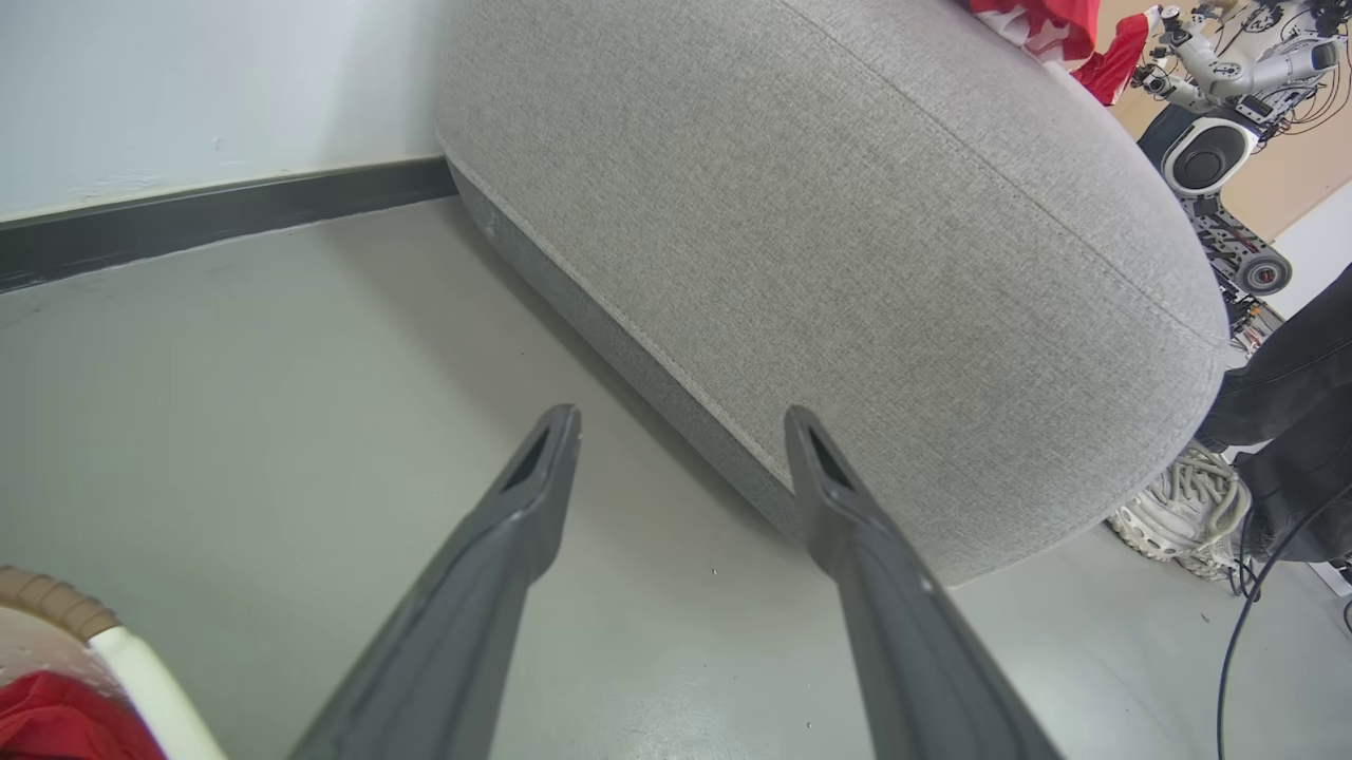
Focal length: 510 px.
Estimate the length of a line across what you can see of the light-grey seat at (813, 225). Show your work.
Actual size: about 32.8 cm
Edge pixels: (646, 395), (999, 38)
Apparent size = sqrt((999 - 646)^2 + (395 - 38)^2) = 502 px
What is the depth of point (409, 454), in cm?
36.8
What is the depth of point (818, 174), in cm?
26.6
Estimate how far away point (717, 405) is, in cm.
35.8
